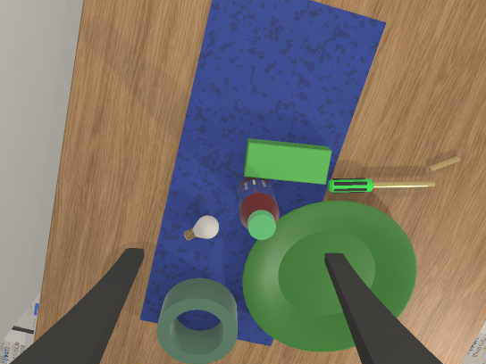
- What's the fingertip-to-target distance if the target is the block?
- 33.7 cm
- The bulb closer than 14 cm to the fingertips? (Y/N)
- N
- how far forward must the claw go to be level with the screwdriver at (371,185)
- 33.5 cm
- how far is the screwdriver at (371,185) off the gripper centerline, left or right?
- right: 17.5 cm
